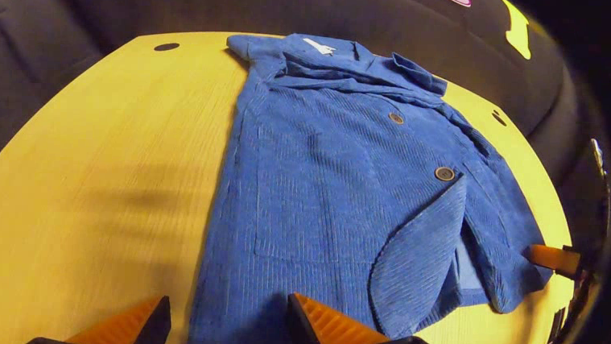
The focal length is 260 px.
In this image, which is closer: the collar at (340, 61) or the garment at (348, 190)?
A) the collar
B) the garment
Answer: B
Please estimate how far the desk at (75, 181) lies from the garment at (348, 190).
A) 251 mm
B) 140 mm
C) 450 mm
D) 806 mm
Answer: A
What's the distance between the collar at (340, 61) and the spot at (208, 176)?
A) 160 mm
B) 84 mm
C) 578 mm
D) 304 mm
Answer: D
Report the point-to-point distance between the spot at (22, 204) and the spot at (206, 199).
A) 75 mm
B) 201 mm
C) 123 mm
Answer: B
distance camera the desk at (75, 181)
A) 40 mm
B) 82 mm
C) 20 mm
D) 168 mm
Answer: D
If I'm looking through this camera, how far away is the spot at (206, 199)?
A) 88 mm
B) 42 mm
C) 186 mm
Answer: C
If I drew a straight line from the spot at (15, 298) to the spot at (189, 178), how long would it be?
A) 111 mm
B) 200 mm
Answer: B
